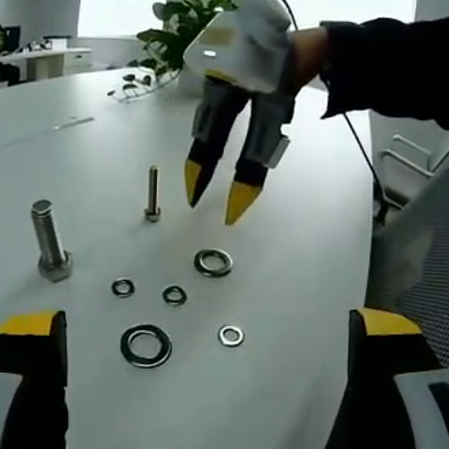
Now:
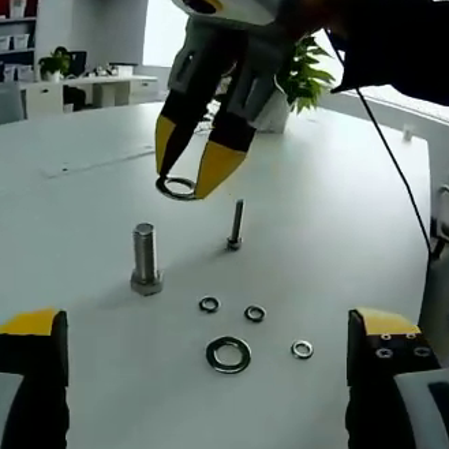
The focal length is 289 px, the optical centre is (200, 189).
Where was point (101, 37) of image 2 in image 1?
[36, 11]
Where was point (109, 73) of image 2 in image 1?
[43, 46]
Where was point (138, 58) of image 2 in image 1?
[72, 30]
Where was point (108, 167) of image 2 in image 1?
[28, 143]
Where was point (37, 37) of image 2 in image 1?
out of view
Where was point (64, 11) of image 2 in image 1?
out of view
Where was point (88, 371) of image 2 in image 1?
hidden
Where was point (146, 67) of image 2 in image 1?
[81, 39]
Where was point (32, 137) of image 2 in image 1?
out of view
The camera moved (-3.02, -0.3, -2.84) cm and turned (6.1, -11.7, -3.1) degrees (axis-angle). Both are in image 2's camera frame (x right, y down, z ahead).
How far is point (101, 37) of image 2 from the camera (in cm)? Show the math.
Match in image 1: (36, 11)
Lens distortion: too large to triangulate
Depth by eye ≈ 493.6 cm
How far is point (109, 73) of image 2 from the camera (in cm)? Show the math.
Match in image 1: (43, 46)
Lens distortion: too large to triangulate
Depth by eye ≈ 350.2 cm
